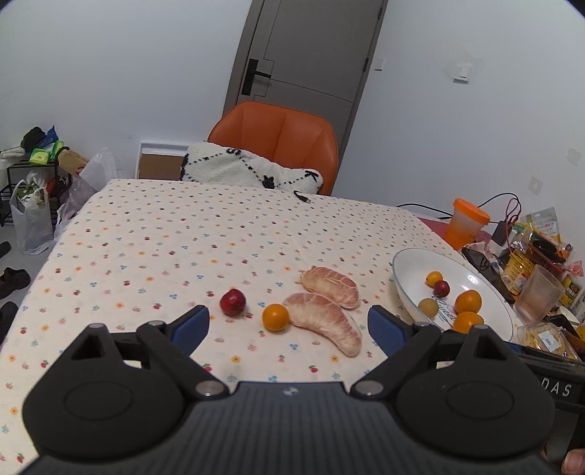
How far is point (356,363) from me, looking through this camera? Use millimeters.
233 mm
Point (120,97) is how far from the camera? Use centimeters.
122.4 cm
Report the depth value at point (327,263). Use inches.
14.4 in
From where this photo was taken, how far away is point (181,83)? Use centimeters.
132.2 cm
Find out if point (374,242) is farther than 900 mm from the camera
nope
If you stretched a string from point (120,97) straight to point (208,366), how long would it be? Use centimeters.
171.4 cm
